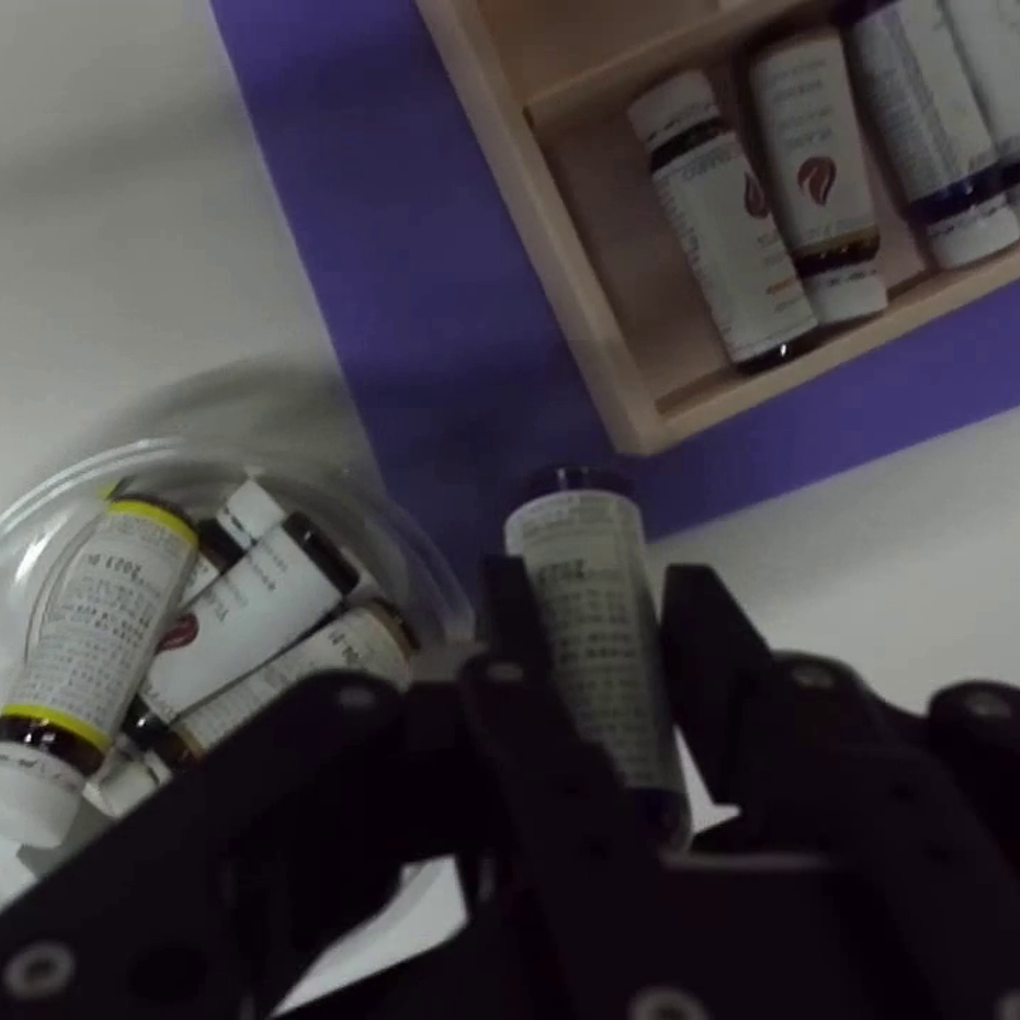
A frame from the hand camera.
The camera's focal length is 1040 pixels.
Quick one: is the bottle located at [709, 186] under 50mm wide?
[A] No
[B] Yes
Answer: [B]
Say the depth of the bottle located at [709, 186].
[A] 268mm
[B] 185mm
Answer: [A]
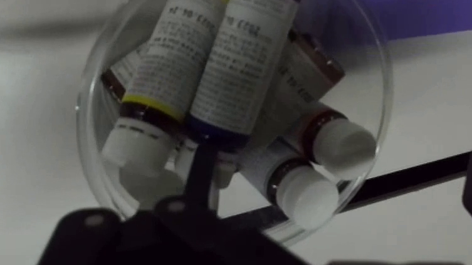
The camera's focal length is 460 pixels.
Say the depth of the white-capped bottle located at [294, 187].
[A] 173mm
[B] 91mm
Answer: [A]
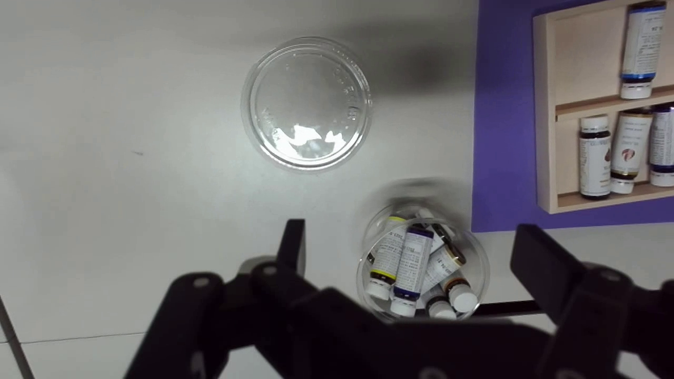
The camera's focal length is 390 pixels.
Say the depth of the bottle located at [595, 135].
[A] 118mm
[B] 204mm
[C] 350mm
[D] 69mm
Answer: [C]
